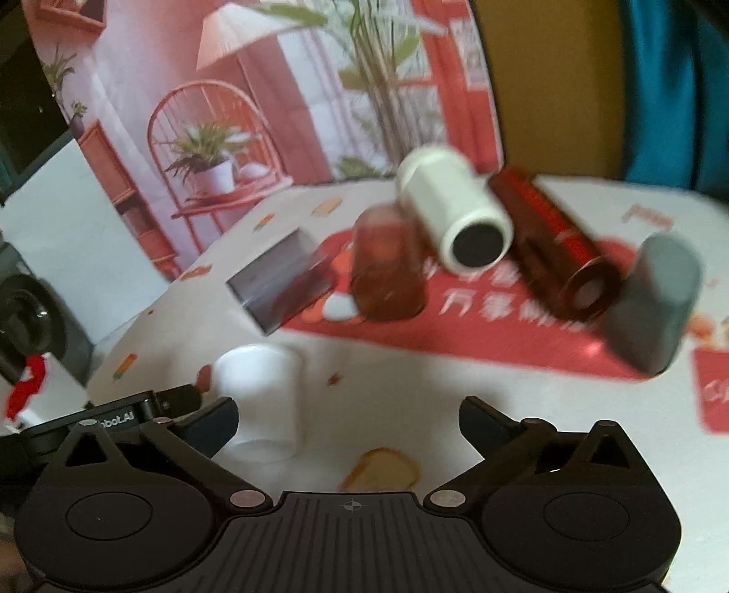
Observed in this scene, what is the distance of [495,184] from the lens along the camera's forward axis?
1.064 feet

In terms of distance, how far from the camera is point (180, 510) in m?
0.048

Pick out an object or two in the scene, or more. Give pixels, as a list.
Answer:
- small white cup [262, 402]
- grey cup [651, 301]

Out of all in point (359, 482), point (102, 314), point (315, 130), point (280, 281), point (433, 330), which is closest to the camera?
point (359, 482)

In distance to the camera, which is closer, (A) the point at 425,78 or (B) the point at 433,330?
(B) the point at 433,330

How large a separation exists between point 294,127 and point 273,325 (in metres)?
0.579

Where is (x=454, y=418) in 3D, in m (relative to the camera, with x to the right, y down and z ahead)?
(0.068, 0.068, 0.217)

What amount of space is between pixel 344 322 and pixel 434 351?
9.3 cm

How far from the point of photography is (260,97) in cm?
63.6

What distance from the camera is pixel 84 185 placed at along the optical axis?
3.321ft

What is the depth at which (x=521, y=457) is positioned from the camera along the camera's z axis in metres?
0.069

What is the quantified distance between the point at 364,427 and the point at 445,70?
646 millimetres

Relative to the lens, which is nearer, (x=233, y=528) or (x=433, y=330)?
(x=233, y=528)

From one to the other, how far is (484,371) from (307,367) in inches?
5.77

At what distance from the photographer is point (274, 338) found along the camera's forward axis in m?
0.327

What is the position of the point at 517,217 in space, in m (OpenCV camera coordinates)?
(0.152, -0.094, 0.282)

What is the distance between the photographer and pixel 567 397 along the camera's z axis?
19.7 centimetres

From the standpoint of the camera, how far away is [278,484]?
218mm
